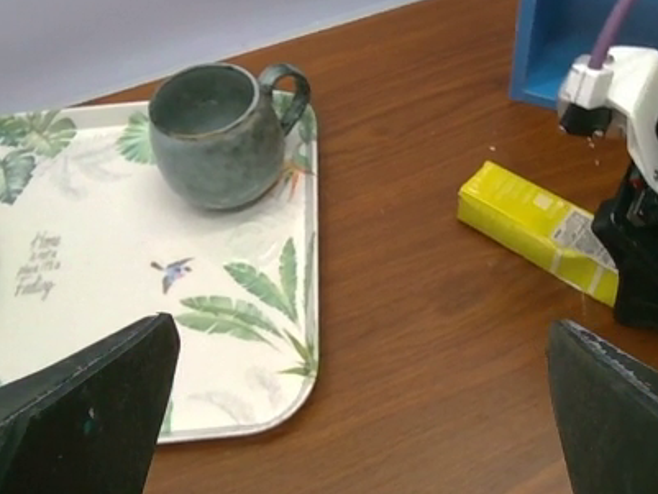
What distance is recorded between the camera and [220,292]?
471 millimetres

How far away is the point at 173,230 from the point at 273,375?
0.151 meters

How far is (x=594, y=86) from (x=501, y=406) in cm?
20.6

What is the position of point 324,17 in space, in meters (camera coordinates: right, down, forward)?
(-0.005, -0.238, 0.657)

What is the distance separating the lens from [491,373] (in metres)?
0.414

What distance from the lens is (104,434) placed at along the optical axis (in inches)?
4.53

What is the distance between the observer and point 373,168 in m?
0.529

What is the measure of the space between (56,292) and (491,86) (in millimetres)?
397

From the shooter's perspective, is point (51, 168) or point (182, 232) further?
point (51, 168)

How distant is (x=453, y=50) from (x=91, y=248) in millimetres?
368

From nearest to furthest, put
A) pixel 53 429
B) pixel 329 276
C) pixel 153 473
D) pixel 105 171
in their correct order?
pixel 53 429
pixel 153 473
pixel 329 276
pixel 105 171

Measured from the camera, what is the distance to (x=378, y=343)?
17.23 inches

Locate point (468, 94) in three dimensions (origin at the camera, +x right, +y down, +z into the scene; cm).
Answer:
(12.6, -13.8, 56.4)

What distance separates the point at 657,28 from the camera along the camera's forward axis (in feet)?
1.857

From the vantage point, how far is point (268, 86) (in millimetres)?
483

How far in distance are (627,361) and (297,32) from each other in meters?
0.603

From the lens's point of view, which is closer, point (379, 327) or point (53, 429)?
point (53, 429)

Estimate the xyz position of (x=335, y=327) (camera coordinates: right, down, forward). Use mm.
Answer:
(5, 56, 450)

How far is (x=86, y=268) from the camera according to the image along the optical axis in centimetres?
49.9

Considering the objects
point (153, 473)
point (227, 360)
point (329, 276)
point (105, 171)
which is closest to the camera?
point (153, 473)

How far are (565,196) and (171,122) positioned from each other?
0.998 feet

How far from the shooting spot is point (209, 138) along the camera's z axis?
44.0 cm
